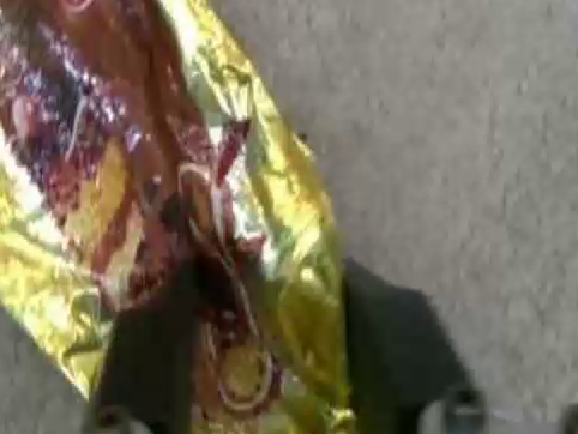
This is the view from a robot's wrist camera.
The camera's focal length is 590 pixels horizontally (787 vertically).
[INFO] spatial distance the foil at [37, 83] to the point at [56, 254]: 3 centimetres.
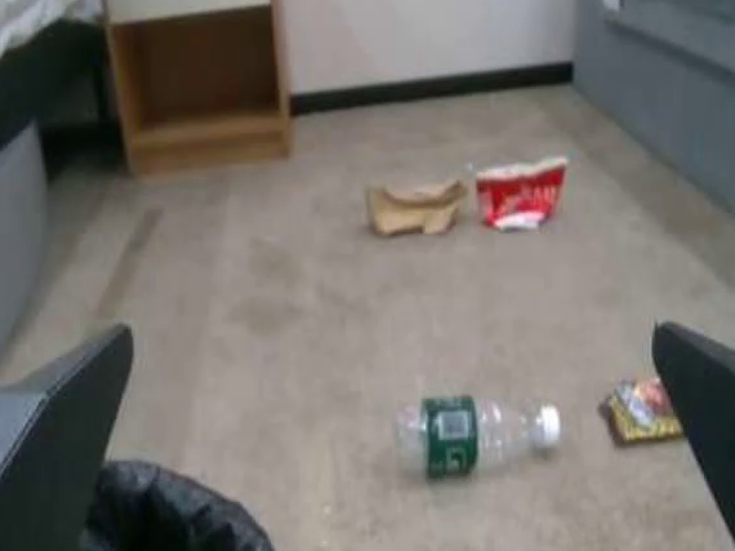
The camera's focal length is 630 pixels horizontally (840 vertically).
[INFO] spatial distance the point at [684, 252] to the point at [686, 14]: 36 centimetres.
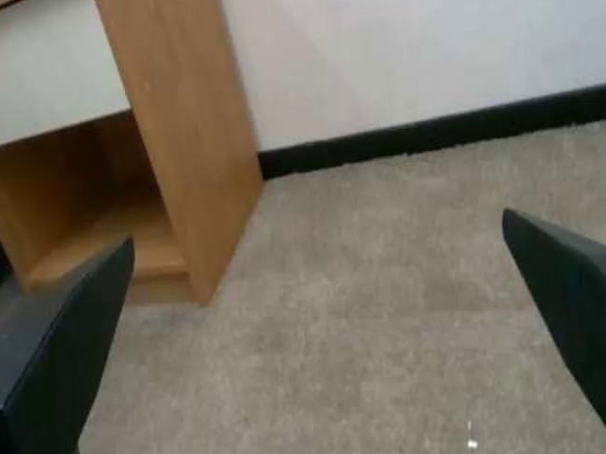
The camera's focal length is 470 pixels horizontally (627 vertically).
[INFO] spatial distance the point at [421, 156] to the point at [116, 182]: 69 centimetres.
